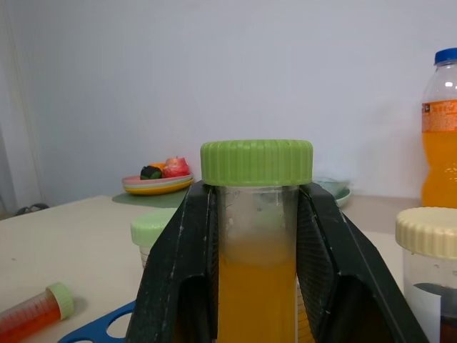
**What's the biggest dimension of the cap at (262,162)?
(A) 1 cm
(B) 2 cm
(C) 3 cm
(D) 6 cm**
C

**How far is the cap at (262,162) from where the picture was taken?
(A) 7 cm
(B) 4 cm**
A

